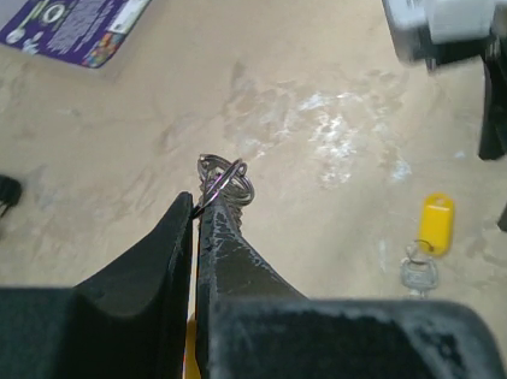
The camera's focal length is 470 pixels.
After rotating the photo 90 degrees counterclockwise, is the yellow-headed key at (436,223) higher or lower than the purple booklet?
Higher.
To crop the yellow-headed key at (436,223) out of the photo while keeping the purple booklet, which edge should you trim from: top or bottom?
Bottom.
Suppose the lens is sharp at the distance of the yellow-headed key at (436,223). Is the purple booklet blurry from being in front of the focus or behind the focus?
Behind the focus.
If this photo were mirrored left to right, would the purple booklet end up on the right half?
Yes.
Would the yellow-headed key at (436,223) be on the right or left hand side of a person facing the camera head-on?
Left.
